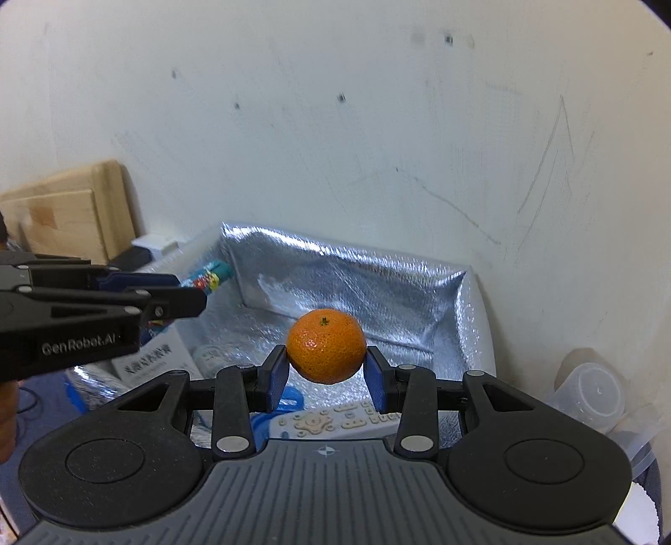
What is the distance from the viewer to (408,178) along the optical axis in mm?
278

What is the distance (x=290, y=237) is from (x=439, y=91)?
202 mm

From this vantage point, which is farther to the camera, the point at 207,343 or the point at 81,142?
the point at 81,142

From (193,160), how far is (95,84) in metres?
0.301

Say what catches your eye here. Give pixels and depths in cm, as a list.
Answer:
- open foil-lined bag (378, 294): 31.1 cm
- orange (326, 346): 12.5 cm
- remote (336, 421): 24.9 cm

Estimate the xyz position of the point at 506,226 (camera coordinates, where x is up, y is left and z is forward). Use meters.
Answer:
(0.052, -0.170, 0.260)

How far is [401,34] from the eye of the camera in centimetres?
20.7

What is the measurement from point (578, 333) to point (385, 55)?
35.6cm

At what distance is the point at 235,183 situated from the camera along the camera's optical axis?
0.354 m

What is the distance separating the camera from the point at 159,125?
352 mm

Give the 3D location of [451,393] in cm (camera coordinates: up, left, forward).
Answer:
(-3.5, -3.8, 8.7)

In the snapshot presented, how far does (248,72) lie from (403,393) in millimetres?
336

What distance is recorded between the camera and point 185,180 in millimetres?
382

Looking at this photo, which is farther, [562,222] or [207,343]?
[207,343]

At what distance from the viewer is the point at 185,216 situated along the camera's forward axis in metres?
0.415

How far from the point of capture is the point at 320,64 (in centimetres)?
24.8

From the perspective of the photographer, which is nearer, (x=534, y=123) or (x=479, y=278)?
(x=534, y=123)

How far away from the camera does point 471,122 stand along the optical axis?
0.746ft
